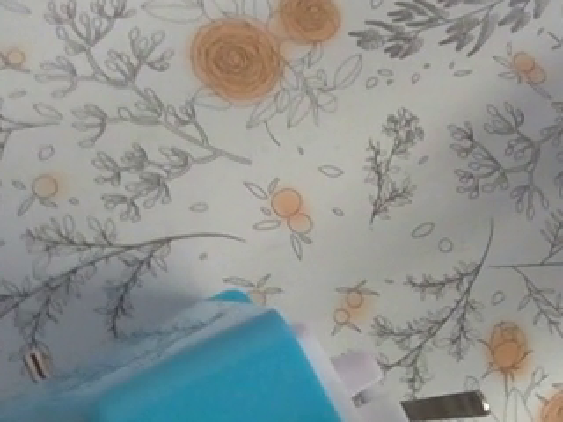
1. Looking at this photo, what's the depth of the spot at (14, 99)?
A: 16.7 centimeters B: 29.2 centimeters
B
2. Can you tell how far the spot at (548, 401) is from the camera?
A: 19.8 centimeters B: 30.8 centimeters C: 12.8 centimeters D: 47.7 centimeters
B
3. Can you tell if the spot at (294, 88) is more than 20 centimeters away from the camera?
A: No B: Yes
B
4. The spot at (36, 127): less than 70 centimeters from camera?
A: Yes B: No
A
